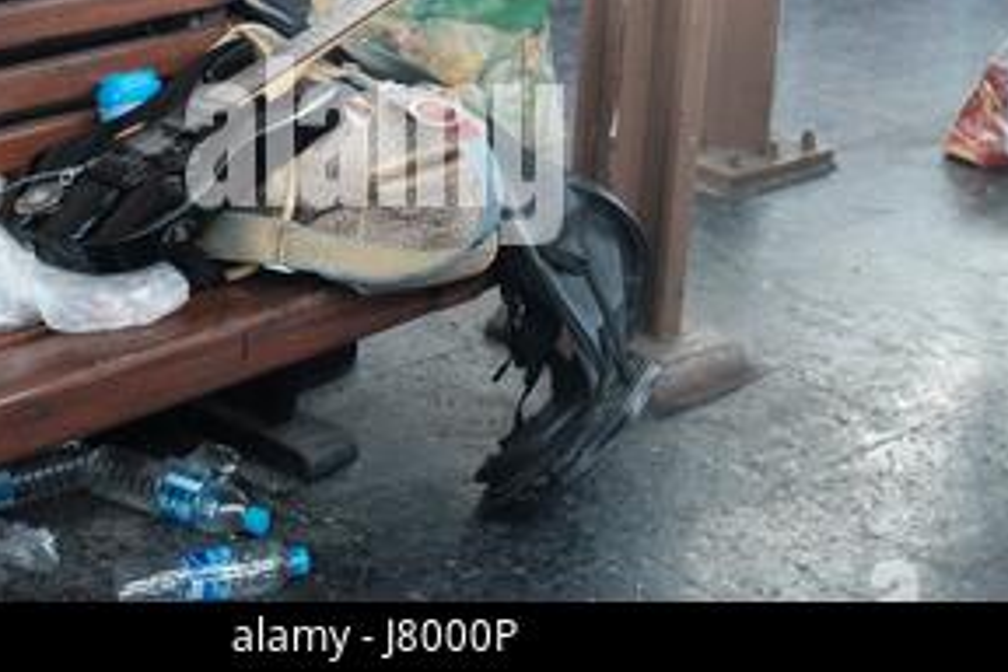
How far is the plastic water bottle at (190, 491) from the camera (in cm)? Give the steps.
Opposite edges: (86, 463), (273, 523)
Physical span ~ 30.9 cm
Apparent span = sqrt((273 - 86)**2 + (523 - 463)**2) = 196 px
Focal length ~ 1870 px
Distance = focal length * physical span / apparent span = 1870 * 30.9 / 196 = 294.8 cm
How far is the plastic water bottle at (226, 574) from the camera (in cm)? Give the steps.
Opposite edges: (121, 584), (311, 570)
Physical span ~ 27.8 cm
Apparent span = sqrt((311 - 121)**2 + (584 - 570)**2) = 191 px
Distance = focal length * physical span / apparent span = 1870 * 27.8 / 191 = 272.2 cm
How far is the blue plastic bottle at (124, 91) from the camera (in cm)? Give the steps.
Opposite edges: (94, 107), (160, 75)
Physical span ~ 11.7 cm
Apparent span = sqrt((160 - 94)**2 + (107 - 75)**2) = 73 px
Distance = focal length * physical span / apparent span = 1870 * 11.7 / 73 = 299.7 cm
